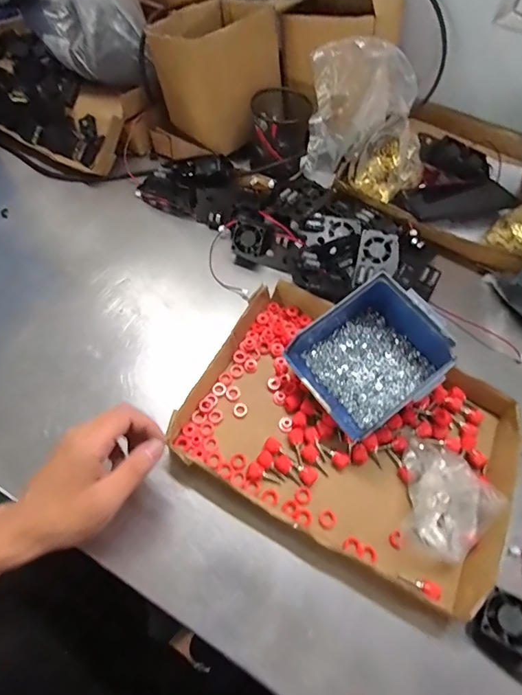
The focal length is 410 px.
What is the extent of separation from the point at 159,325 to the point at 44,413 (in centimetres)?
16.1

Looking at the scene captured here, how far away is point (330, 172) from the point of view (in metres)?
0.608

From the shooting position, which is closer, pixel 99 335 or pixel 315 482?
pixel 315 482

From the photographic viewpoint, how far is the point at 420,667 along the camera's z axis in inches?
13.74

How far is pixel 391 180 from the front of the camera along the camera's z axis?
0.597m

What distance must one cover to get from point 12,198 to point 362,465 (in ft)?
2.018

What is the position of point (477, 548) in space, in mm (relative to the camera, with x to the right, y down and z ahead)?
(202, 188, 383)

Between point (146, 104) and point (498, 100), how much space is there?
570 millimetres

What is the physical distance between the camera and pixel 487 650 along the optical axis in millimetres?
353

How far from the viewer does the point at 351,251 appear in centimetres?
54.3

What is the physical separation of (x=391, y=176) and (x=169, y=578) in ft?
1.911

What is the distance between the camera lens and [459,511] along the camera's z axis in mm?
398

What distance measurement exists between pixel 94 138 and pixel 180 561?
0.589 m

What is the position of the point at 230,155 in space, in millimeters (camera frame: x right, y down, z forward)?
(-48, -301, 635)

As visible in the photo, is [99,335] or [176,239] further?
[176,239]

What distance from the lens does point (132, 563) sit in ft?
1.225

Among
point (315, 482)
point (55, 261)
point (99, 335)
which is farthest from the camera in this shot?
point (55, 261)

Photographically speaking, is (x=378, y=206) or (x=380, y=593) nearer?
(x=380, y=593)

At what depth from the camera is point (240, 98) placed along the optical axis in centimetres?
57.2

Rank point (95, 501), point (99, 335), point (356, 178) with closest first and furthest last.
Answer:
point (95, 501) → point (99, 335) → point (356, 178)

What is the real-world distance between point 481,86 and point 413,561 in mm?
728

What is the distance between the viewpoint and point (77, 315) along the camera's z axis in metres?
0.505

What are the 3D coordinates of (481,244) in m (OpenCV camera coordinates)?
(0.298, -0.139, 0.551)
